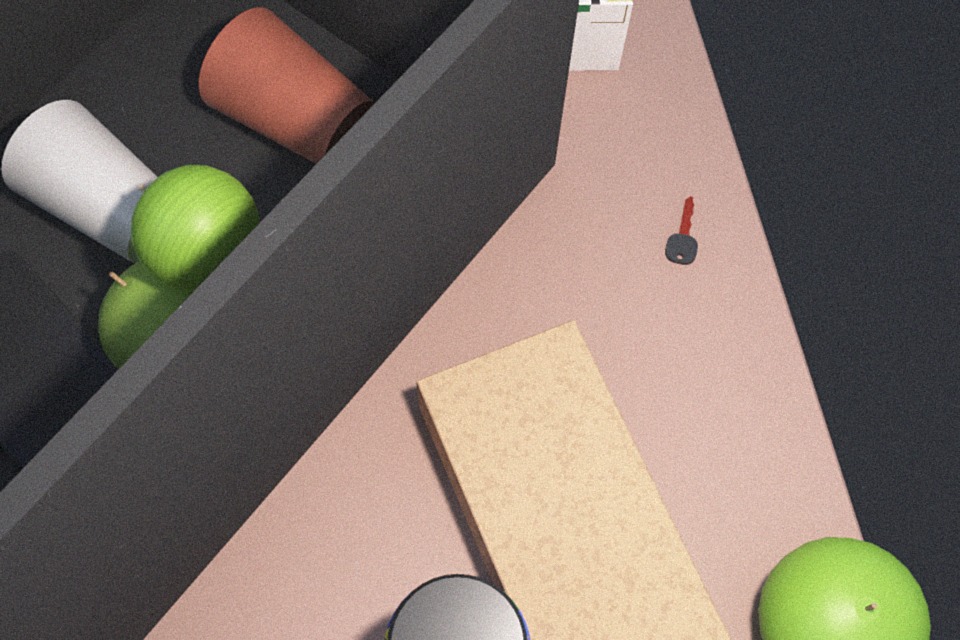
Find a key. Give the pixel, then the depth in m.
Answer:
(683, 239), 0.688 m

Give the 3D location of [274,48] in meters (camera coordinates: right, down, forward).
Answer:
(-0.121, -0.159, 0.659)

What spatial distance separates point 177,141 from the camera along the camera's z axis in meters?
0.71

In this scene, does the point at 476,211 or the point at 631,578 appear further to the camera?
the point at 476,211

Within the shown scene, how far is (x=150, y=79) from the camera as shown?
2.386 feet

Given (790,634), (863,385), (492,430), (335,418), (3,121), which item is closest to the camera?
(790,634)

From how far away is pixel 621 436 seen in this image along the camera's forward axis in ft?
1.95

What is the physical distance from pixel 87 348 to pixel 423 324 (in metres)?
0.19

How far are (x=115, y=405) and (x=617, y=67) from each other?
17.24 inches

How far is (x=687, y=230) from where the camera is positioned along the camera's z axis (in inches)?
27.20

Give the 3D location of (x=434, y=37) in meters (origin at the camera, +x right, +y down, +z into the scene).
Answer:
(-0.027, -0.166, 0.659)

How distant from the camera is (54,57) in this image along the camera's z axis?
70.8 cm

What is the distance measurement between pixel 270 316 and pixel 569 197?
10.95 inches

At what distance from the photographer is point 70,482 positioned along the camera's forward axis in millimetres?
414

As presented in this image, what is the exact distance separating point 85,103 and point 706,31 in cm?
112.7

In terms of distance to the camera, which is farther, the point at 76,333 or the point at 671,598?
the point at 76,333

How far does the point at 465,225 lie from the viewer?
0.63 m

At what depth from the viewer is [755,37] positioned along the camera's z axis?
163.9 cm
